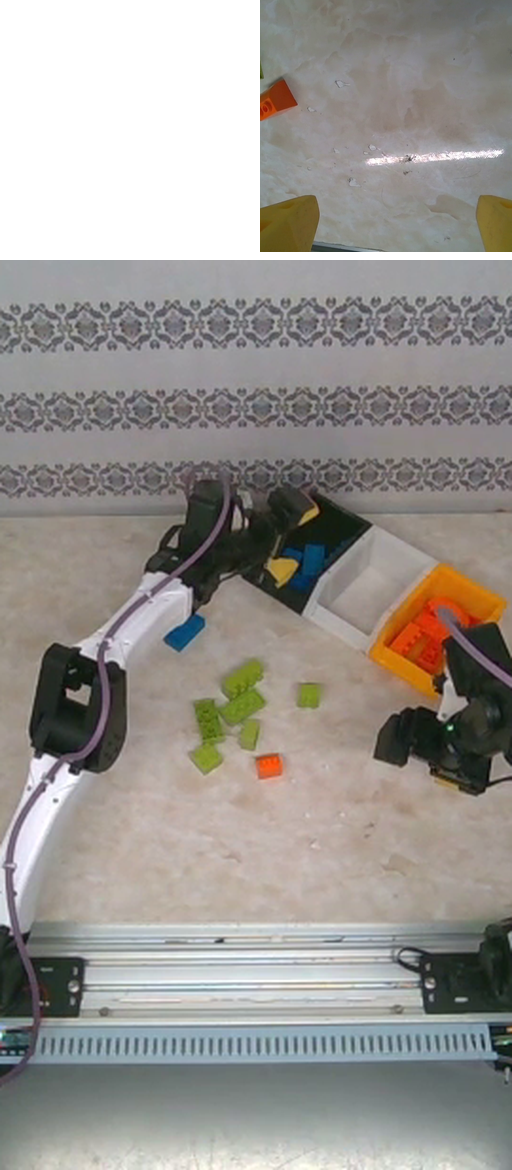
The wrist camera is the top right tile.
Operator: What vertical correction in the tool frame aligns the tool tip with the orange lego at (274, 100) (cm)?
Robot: 0.3 centimetres up
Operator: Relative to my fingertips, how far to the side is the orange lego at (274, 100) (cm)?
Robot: 12.6 centimetres left
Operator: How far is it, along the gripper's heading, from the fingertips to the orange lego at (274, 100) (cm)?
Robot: 13.7 centimetres
